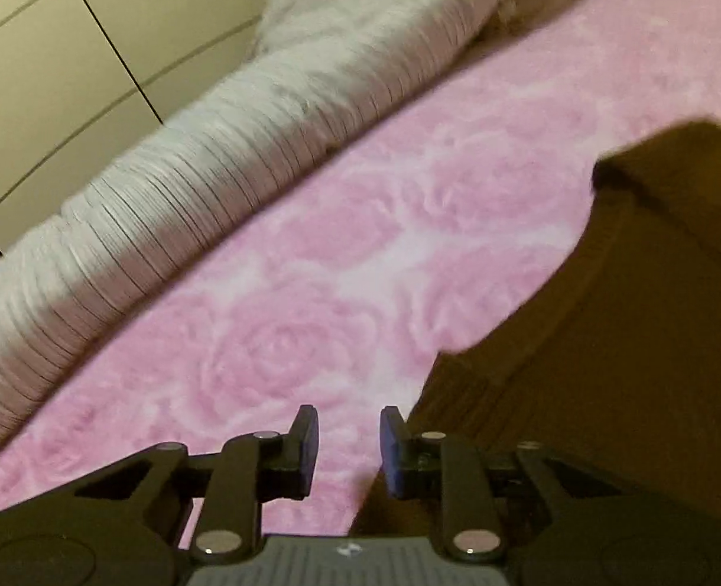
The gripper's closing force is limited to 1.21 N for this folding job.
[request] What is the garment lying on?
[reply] Pink rose-patterned fabric
[request] Of the surface at 390,310 and the surface at 473,62, which has the smaller depth?
[reply] surface at 390,310
[request] The brown sweater @ 653,346 or the pink rose-patterned blanket @ 298,287: which one is nearer the camera?
[reply] brown sweater
[request] Looking at this photo, is the surface at 106,321 or the surface at 230,155 farther from where the picture was taken?
[reply] surface at 230,155
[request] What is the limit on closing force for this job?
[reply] 1.21 N
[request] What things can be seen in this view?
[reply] A brown knitted garment, a pink rose-patterned cloth, a long pale ribbed roll, a tan panelled surface and a black gripper.
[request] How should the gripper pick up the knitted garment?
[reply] Pinch a fold of fabric gently
